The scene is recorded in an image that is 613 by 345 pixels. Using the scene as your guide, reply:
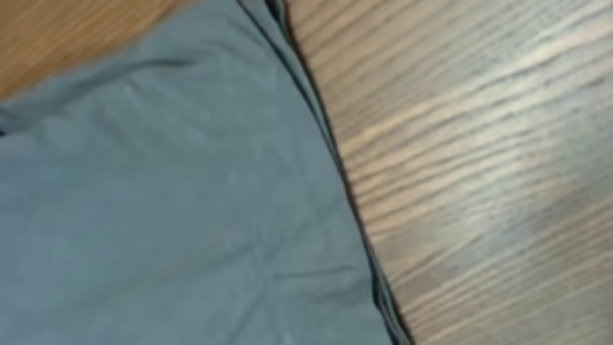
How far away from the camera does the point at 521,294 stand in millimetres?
323

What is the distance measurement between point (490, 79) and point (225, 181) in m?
0.155

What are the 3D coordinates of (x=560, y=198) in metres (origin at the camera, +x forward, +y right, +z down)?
(0.312, 0.121, 0.012)

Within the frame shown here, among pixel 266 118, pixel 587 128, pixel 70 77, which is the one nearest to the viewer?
pixel 587 128

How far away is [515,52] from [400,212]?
98 mm

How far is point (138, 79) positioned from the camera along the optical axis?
1.288 feet

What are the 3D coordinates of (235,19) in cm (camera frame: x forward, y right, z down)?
(36.2, -3.8, -8.2)

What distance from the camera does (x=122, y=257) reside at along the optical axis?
0.423 meters

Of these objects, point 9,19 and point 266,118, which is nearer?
point 266,118

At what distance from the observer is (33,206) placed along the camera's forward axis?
44.6 centimetres

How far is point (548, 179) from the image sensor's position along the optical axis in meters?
0.315

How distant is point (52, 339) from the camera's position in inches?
17.87

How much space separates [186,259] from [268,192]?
2.85 inches

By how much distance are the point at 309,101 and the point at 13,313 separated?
0.879 ft

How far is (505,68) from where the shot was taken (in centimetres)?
32.0

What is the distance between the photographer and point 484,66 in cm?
32.3

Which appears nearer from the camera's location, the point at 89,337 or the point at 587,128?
the point at 587,128

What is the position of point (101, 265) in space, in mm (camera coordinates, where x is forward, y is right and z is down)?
(431, -131, 60)

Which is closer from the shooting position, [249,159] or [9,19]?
[249,159]

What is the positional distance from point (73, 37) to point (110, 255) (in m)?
0.140

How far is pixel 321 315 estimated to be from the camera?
0.367 metres

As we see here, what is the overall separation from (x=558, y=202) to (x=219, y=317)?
8.05 inches

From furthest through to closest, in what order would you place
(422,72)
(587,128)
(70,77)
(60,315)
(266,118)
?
(60,315) > (70,77) > (266,118) > (422,72) > (587,128)
